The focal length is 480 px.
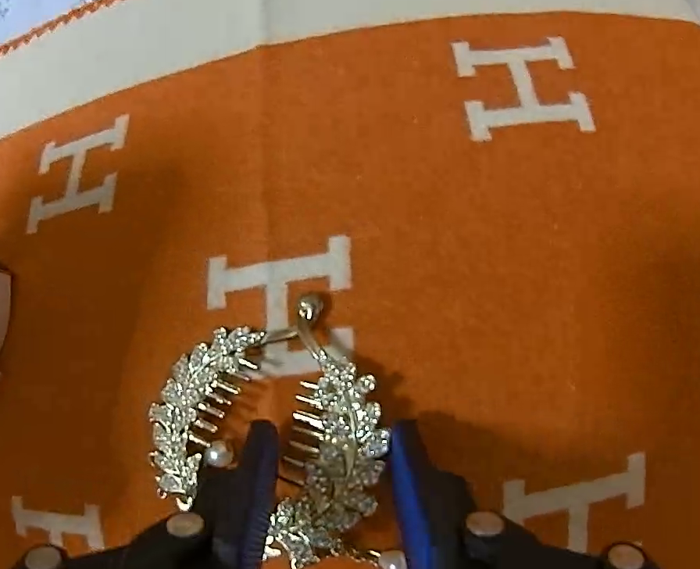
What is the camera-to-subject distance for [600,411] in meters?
0.121

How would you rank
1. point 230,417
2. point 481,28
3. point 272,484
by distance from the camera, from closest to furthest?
1. point 272,484
2. point 230,417
3. point 481,28

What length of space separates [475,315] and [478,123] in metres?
0.064

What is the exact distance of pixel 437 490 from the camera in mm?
90

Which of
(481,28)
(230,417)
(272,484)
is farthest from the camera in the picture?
(481,28)

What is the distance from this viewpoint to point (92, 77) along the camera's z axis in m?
0.180

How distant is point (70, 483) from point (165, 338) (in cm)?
6.4

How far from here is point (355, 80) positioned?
0.520 feet

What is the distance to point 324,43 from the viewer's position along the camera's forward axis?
6.52 inches

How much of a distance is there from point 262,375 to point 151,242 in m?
0.061

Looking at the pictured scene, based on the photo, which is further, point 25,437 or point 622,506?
point 25,437

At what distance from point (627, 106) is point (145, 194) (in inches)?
6.96

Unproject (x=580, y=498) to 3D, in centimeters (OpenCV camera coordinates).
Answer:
(6.6, 6.0, 11.5)

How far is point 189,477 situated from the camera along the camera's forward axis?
0.407 feet

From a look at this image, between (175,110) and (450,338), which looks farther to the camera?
(175,110)

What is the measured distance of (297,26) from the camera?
0.554 ft

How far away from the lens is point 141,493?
0.130 metres

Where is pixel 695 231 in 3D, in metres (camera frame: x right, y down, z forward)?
(0.116, -0.019, 0.129)

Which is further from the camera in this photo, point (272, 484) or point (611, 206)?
point (611, 206)

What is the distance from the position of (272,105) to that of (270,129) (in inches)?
0.41

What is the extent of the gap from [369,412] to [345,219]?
2.29 inches

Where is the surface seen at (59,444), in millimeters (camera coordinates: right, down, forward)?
(-101, 55, 138)

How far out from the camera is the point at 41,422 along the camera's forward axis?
0.462 feet
